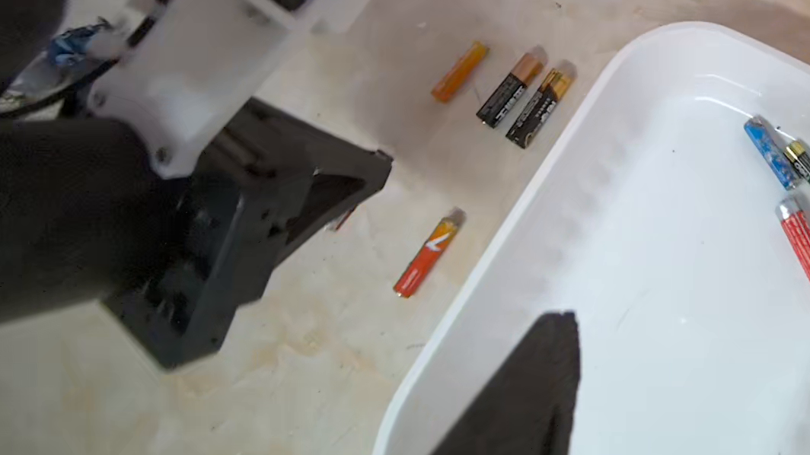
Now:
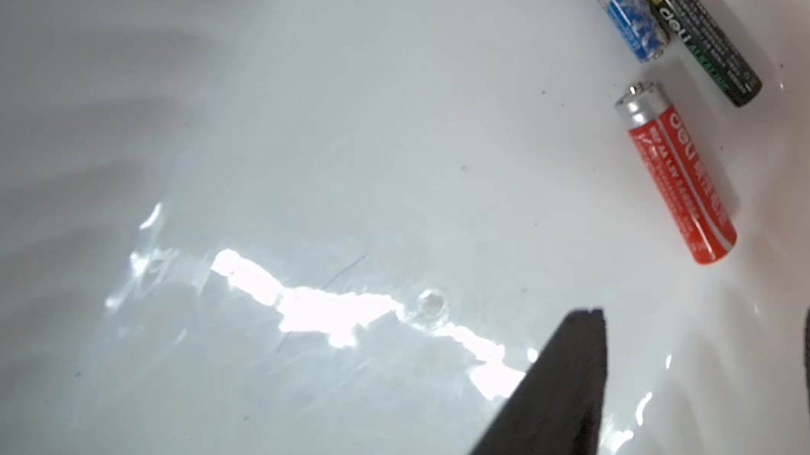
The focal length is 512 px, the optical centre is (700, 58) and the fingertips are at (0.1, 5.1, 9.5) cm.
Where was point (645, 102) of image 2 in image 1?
[789, 207]
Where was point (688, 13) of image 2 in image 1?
[808, 165]
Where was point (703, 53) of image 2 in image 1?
out of view
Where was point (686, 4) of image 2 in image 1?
[806, 161]
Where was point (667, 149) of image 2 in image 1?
[800, 230]
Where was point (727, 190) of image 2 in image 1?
out of view
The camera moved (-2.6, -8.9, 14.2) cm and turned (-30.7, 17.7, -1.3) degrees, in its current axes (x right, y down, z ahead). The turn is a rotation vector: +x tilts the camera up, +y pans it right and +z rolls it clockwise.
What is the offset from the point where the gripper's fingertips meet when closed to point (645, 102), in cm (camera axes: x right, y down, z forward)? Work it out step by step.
In image 1: (789, 207)
Lens distortion: small, but non-square pixels can throw off triangulation
Depth ≈ 13.3 cm
Right of the camera = (x − centre x) × depth / focal length = (645 − 700) × 13.3 / 512 = -1.4 cm
Down from the camera = (y − centre y) × depth / focal length = (102 − 58) × 13.3 / 512 = 1.1 cm
Offset = (right, down, depth) − fingertips = (-1.4, 1.1, 13.3) − (0.1, 5.1, 9.5) = (-1.5, -4.0, 3.8) cm
Is that point where the fingertips would close? no
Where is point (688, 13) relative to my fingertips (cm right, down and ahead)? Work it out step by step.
In image 1: (808, 165)
Lens distortion: small, but non-square pixels can throw off triangulation
Depth ≈ 13.3 cm
Right of the camera = (x − centre x) × depth / focal length = (688 − 700) × 13.3 / 512 = -0.3 cm
Down from the camera = (y − centre y) × depth / focal length = (13 − 58) × 13.3 / 512 = -1.2 cm
Offset = (right, down, depth) − fingertips = (-0.3, -1.2, 13.3) − (0.1, 5.1, 9.5) = (-0.4, -6.3, 3.8) cm
Is that point where the fingertips would close? no
